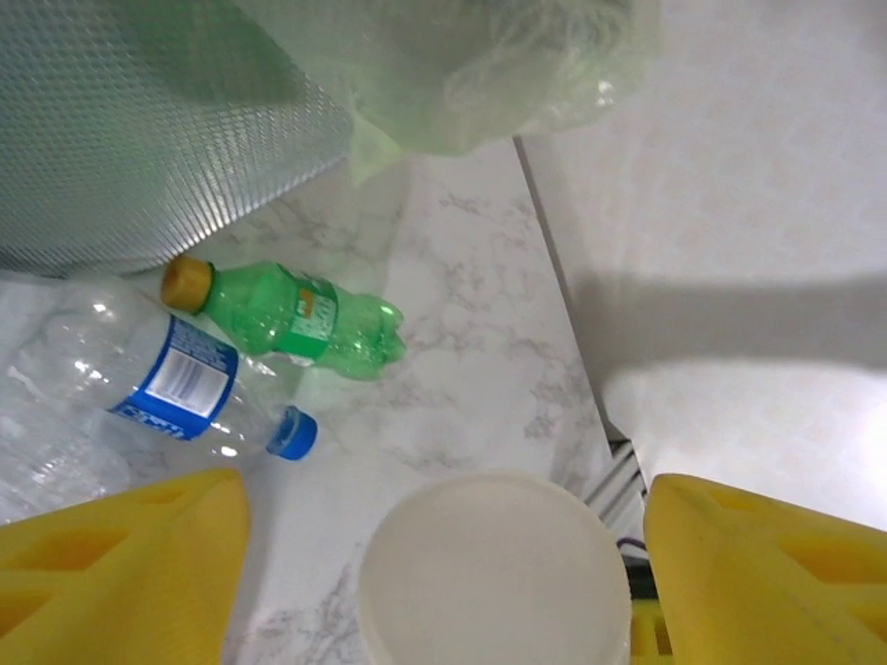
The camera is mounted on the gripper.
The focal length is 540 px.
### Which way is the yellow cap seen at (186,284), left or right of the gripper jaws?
Left for the yellow cap seen at (186,284).

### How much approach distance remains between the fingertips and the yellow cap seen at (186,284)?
Roughly 197 mm.

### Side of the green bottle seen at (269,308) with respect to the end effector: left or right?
Should be left.

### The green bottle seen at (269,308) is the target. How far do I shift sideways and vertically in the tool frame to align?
Move 106 mm left and 73 mm down.

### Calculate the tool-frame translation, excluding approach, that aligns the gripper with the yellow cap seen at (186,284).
You'd move 143 mm left and 51 mm down.

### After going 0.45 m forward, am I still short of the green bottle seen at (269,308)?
No

